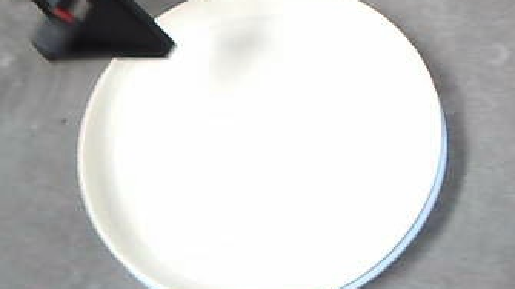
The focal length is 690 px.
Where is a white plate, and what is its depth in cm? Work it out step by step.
Location: (262, 168)
Endpoints: (133, 272), (395, 28)
Size in pixels = sqrt((395 - 133)**2 + (272 - 28)**2) = 358 px
Physical size ~ 20.2 cm
Depth = focal length * physical size / size in pixels = 690 * 20.2 / 358 = 38.9 cm
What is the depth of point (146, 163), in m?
0.423
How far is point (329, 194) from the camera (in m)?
0.386
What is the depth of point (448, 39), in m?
0.422
